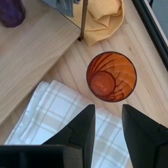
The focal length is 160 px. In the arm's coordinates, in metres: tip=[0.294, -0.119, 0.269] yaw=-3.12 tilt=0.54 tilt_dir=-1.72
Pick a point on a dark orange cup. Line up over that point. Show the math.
Dark orange cup: at (111, 76)
Going straight down, the gripper lands at: (89, 110)
Gap right in the picture ≈ 0.055 m
Gap up in the picture ≈ 0.081 m
Picture right, in the arm's axes = (cos(yaw), sin(yaw)) = (cos(-3.12), sin(-3.12)) = (-1.000, -0.022)
Picture up, in the arm's axes = (-sin(yaw), cos(yaw)) = (0.022, -1.000)
Move = gap right * picture right + gap up * picture up = 0.055 * (-1.000, -0.022) + 0.081 * (0.022, -1.000) = (-0.053, -0.082) m
New position = tip + move = (0.294, -0.119) + (-0.053, -0.082) = (0.241, -0.201) m
Length of the move = sqrt((-0.053)^2 + (-0.082)^2) = 0.098 m
Lined up before the move (within 0.02 m)? 0.098 >= 0.02, so no
